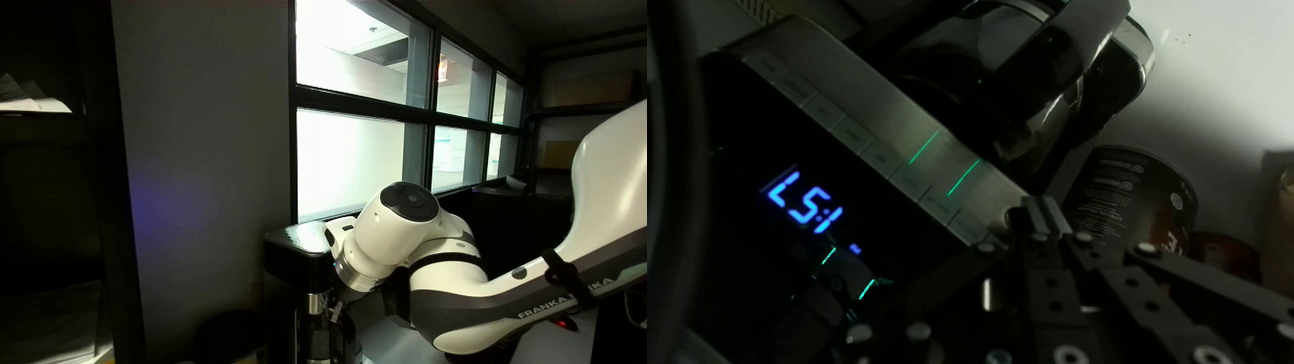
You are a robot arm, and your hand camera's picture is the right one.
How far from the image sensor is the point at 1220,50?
0.30 metres

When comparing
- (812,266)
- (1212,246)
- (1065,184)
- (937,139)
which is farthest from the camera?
(1212,246)

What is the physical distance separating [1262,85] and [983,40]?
22.9cm

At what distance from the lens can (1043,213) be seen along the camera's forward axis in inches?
6.06

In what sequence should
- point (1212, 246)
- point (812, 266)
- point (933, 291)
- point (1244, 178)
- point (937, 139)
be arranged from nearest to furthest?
1. point (933, 291)
2. point (812, 266)
3. point (937, 139)
4. point (1244, 178)
5. point (1212, 246)

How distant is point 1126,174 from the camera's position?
1.193 feet

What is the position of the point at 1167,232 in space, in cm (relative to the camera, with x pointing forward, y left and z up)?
(34.3, -18.2, -4.7)

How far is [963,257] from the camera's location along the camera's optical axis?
11.7 centimetres

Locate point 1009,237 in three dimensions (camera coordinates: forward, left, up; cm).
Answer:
(16.2, -1.7, -2.4)

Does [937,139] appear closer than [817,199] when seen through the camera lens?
No

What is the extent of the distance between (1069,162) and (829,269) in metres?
0.19

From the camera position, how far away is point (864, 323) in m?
0.09

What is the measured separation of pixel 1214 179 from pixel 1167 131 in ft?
0.22

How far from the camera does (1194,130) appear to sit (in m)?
0.35

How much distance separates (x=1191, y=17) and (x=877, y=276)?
30.9 centimetres

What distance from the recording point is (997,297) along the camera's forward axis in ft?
0.40

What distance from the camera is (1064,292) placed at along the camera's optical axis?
0.09m

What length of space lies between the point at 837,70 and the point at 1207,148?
1.110 ft

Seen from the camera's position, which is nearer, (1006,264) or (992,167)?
(1006,264)

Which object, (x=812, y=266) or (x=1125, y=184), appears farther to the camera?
(x=1125, y=184)

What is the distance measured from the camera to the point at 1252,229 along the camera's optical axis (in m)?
0.38

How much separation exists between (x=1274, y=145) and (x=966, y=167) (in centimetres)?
30.5

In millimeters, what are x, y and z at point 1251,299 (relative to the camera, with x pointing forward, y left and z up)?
(98, -74, -31)
